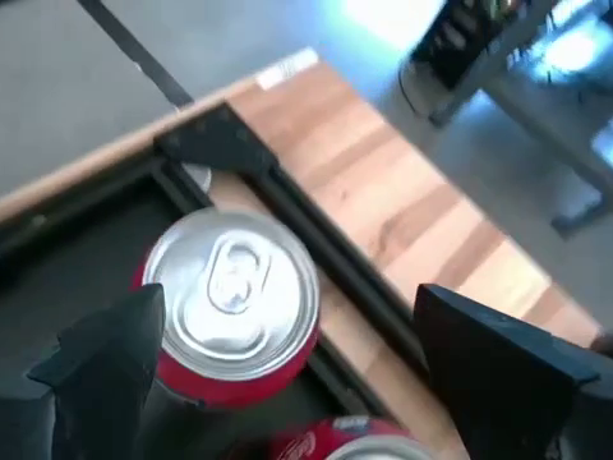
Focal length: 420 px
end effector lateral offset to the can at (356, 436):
Right 2.1 centimeters
